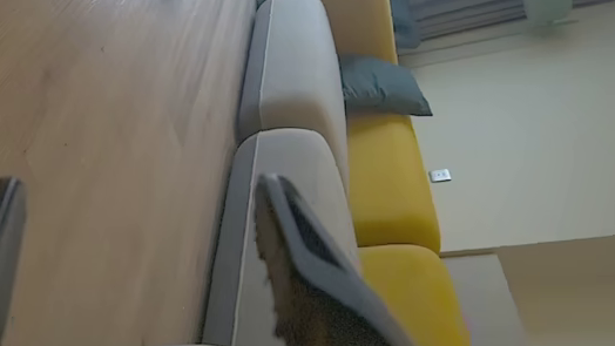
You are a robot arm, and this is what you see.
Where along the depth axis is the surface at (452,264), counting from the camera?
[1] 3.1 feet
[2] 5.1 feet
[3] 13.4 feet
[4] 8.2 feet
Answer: 4
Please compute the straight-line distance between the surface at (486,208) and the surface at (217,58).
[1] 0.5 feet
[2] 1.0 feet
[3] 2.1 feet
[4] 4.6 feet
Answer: 4
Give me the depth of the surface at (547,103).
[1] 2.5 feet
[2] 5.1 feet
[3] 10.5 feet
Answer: 3
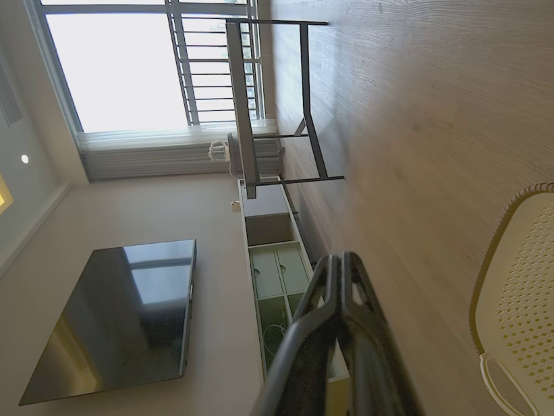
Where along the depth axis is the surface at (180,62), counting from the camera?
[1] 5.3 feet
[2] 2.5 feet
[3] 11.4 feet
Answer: 3
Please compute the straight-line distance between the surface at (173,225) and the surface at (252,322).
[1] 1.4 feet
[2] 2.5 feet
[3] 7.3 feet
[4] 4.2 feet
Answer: 4
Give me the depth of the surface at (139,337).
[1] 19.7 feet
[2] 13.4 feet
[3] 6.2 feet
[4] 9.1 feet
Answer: 3
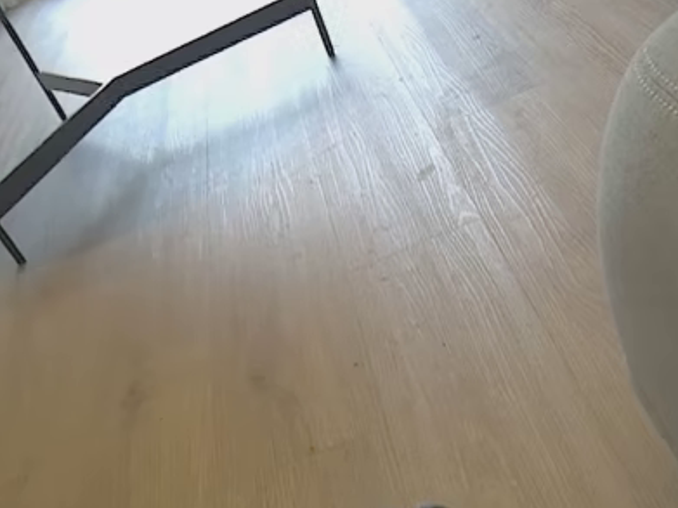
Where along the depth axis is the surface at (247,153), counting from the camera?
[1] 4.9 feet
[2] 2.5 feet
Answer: 1
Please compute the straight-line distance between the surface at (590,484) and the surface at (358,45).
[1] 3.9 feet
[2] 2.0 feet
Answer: 1
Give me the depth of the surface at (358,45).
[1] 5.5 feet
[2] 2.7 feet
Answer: 1
